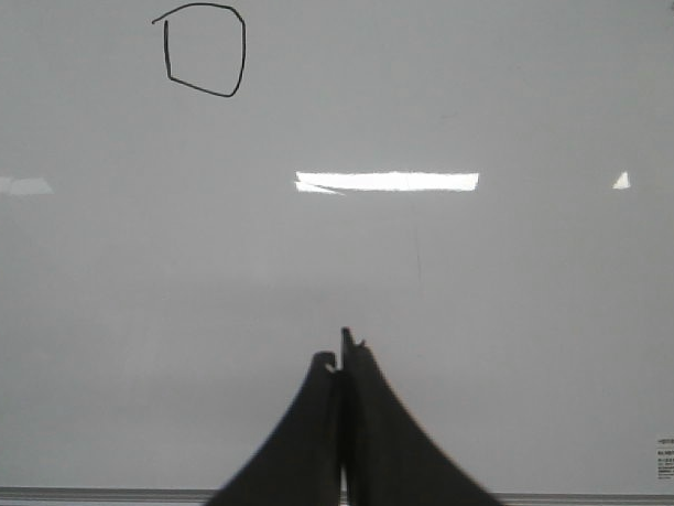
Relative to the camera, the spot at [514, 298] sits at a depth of 0.36 m.
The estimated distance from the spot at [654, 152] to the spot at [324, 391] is 0.35 m.
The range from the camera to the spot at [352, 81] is 0.35 m.
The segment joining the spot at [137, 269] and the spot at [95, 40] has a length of 0.15 m.
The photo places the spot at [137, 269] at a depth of 0.36 m.
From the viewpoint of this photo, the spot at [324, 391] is 0.09 m away.
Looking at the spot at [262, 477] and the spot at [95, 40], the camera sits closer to the spot at [262, 477].
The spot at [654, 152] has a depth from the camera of 0.36 m.
